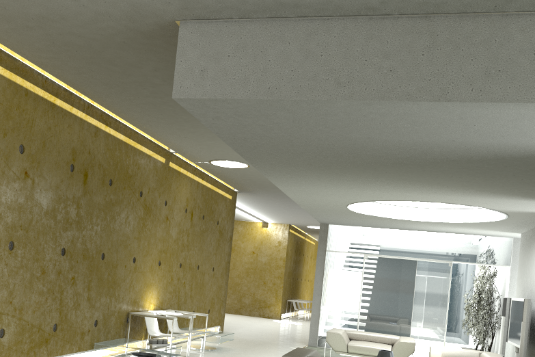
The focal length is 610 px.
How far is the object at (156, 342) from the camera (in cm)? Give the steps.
Endpoints: (147, 343), (168, 340)
Physical size ≈ 29.0 cm
Size in the image = √((168 − 147)² + (343 − 340)²) = 21 px
Depth = focal length × physical size / size in the image = 610 × 29.0 / 21 = 842.4 cm
